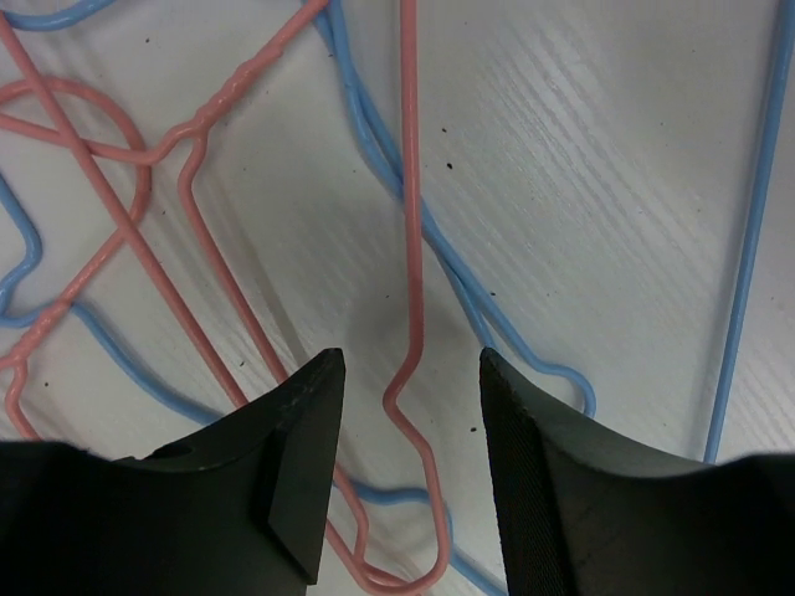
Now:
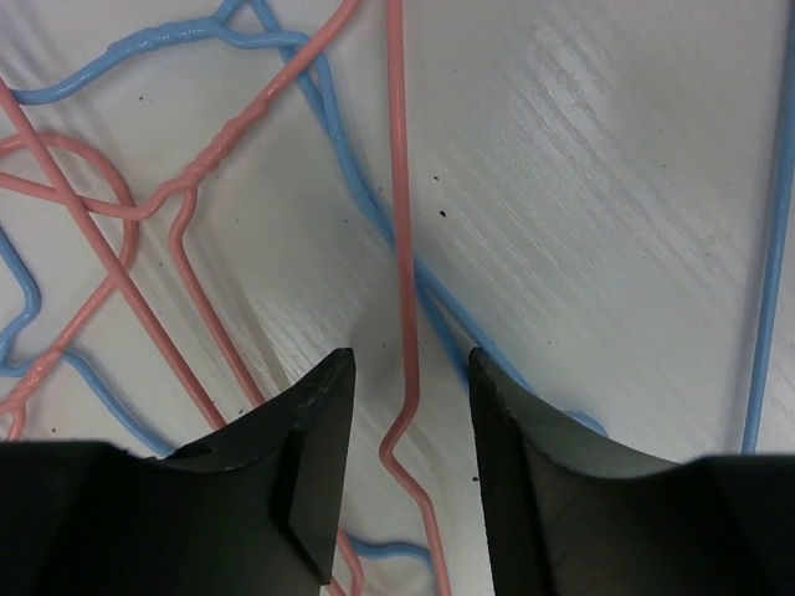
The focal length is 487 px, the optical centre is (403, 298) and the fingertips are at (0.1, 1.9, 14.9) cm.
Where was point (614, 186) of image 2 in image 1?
[613, 143]
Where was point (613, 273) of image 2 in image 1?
[609, 228]
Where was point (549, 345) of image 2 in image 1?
[546, 298]
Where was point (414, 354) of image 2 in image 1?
[419, 310]
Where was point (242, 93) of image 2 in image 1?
[257, 34]
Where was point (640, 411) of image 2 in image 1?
[626, 365]
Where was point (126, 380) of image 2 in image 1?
[134, 334]
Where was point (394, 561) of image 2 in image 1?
[397, 510]
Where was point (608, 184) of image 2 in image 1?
[607, 140]
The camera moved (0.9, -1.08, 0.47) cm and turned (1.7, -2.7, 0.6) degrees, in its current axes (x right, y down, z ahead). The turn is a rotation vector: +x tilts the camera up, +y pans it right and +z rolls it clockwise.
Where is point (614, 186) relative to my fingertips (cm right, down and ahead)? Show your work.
In image 1: (613, 143)
Lens distortion: small
With the camera's turn undone = (613, 143) rotated by (-1.7, 2.7, -0.6) degrees = (637, 153)
Shift in y = 153 - 186 = -33 px
Pixels from centre = 153 - 298 = -145 px
Depth = (focal length · move down - pixels from centre · move ahead) / shift = (487 · (-1.08) - (-145) · 0.47) / (-33) = (-525.96 - (-68.15)) / (-33) = -457.81 / (-33) = 13.9 cm
Right of the camera = (x - centre x) · depth / focal length = (614 - 403) · 13.9 / 487 = 6.0 cm
Down from the camera = (y - centre y) · depth / focal length = (186 - 298) · 13.9 / 487 = -3.2 cm
From the fingertips = (right, down, depth) - fingertips = (6.0, -3.2, 13.9) - (0.1, 1.9, 14.9) = (5.9, -5.1, -1.0) cm
Is that point where the fingertips would close? no
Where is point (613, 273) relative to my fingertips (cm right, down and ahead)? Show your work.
In image 1: (609, 228)
Lens distortion: small
With the camera's turn undone = (609, 228) rotated by (-1.7, 2.7, -0.6) degrees = (635, 239)
Shift in y = 239 - 273 = -34 px
Pixels from centre = 239 - 298 = -59 px
Depth = (focal length · move down - pixels from centre · move ahead) / shift = (487 · (-1.08) - (-59) · 0.47) / (-34) = (-525.96 - (-27.73)) / (-34) = -498.23 / (-34) = 14.7 cm
Right of the camera = (x - centre x) · depth / focal length = (613 - 403) · 14.7 / 487 = 6.3 cm
Down from the camera = (y - centre y) · depth / focal length = (273 - 298) · 14.7 / 487 = -0.8 cm
From the fingertips = (right, down, depth) - fingertips = (6.3, -0.8, 14.7) - (0.1, 1.9, 14.9) = (6.2, -2.7, -0.2) cm
Is that point where the fingertips would close? no
